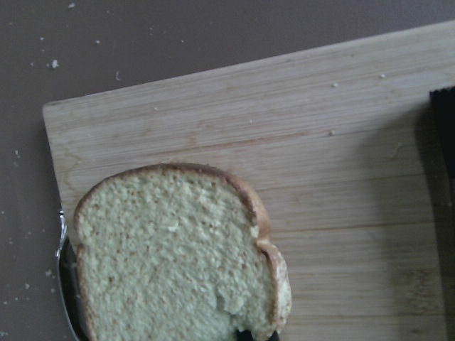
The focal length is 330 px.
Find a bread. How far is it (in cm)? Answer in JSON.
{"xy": [179, 263], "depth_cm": 16.0}
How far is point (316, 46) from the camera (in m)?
0.17
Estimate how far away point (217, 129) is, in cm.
16.8
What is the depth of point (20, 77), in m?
0.21
